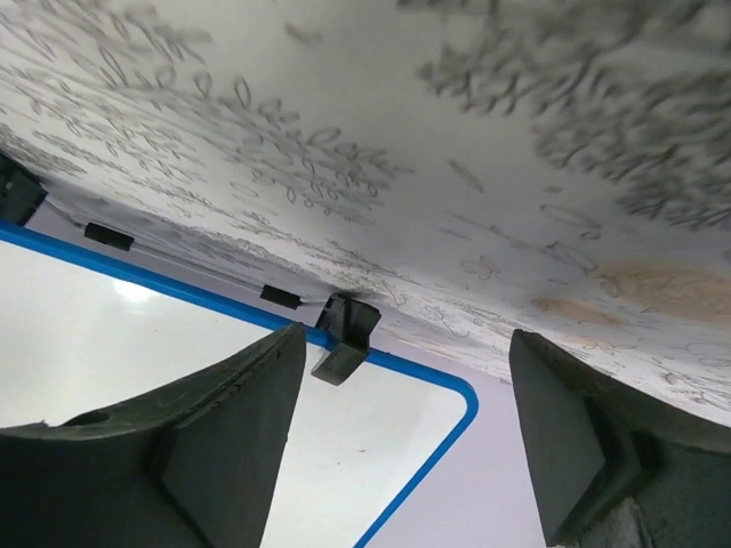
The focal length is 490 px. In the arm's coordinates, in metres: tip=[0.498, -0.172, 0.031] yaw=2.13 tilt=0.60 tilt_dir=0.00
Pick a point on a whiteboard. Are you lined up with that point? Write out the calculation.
Whiteboard: pixel (56, 339)
Where the gripper would land if lowered straight down: (426, 286)
Gap right in the image ~ -0.134 m
Gap up in the image ~ -0.046 m
Image right, in the arm's axes = (cos(yaw), sin(yaw)) = (cos(2.13), sin(2.13)) = (-0.531, 0.848)
Image up, in the arm's axes = (-sin(yaw), cos(yaw)) = (-0.848, -0.531)
Move = gap right * image right + gap up * image up = -0.134 * (-0.531, 0.848) + (-0.046) * (-0.848, -0.531) = (0.110, -0.089) m
Target = tip + move = (0.498, -0.172) + (0.110, -0.089) = (0.608, -0.261) m
Length of the move = sqrt(0.110**2 + (-0.089)**2) = 0.141 m
Lined up (within 0.02 m)? 0.141 >= 0.02, so no
